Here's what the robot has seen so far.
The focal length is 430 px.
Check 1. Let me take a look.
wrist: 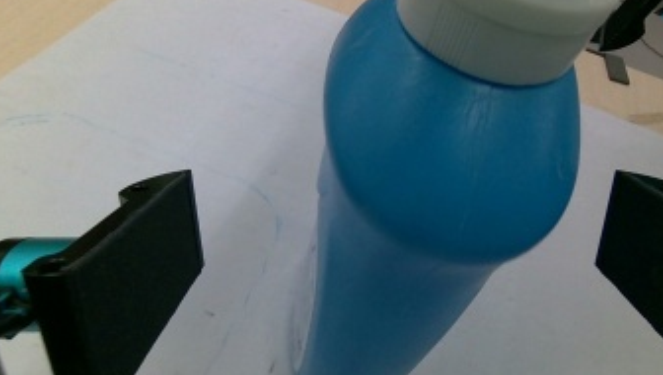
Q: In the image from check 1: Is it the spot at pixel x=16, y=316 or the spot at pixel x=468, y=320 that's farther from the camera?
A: The spot at pixel x=468, y=320
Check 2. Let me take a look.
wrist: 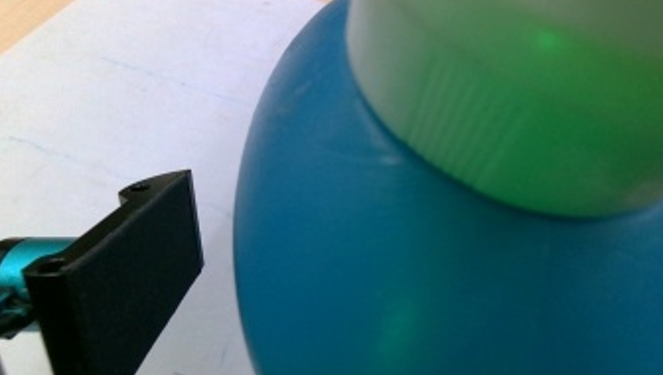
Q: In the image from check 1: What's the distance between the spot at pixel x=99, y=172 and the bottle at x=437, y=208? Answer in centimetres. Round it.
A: 24 centimeters
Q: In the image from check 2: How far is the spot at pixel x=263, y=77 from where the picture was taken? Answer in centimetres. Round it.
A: 28 centimeters
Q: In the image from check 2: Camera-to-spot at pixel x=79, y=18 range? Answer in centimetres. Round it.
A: 30 centimeters
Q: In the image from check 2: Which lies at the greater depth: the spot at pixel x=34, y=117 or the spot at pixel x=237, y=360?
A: The spot at pixel x=34, y=117
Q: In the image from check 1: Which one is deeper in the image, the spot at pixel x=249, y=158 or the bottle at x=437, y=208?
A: The spot at pixel x=249, y=158
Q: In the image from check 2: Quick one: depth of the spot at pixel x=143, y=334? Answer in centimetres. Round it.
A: 8 centimeters
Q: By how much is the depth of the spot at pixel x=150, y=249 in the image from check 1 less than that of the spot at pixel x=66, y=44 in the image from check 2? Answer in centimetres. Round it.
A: 20 centimeters
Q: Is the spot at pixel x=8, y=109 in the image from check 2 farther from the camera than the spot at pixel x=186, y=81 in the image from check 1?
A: No
